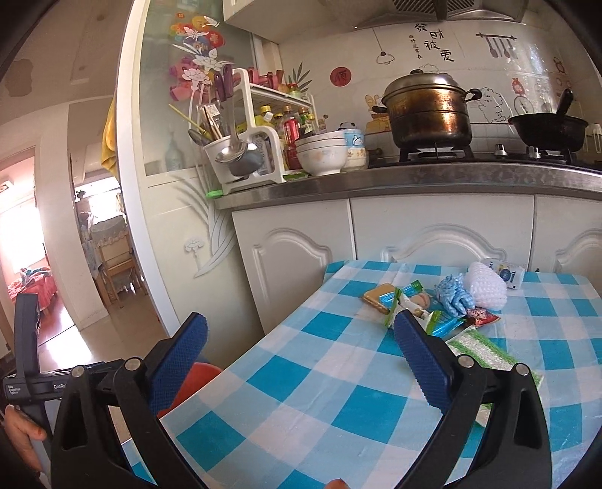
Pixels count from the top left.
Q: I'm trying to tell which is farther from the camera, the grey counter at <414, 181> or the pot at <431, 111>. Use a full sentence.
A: Looking at the grey counter at <414, 181> and the pot at <431, 111>, the one further back is the pot.
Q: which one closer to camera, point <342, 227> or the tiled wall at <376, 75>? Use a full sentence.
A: In the comparison between point <342, 227> and the tiled wall at <376, 75>, the closer to the camera is point <342, 227>.
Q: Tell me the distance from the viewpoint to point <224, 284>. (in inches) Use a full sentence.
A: The z-distance from the camera to point <224, 284> is 31.5 inches.
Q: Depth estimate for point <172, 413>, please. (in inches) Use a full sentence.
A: Looking through the camera, point <172, 413> is about 7.1 inches away.
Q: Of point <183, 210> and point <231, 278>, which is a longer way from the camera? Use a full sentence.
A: Checking point <183, 210> against point <231, 278>, the farther from the camera turns out to be point <231, 278>.
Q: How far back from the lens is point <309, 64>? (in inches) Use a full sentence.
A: Point <309, 64> sits 34.1 inches from the camera.
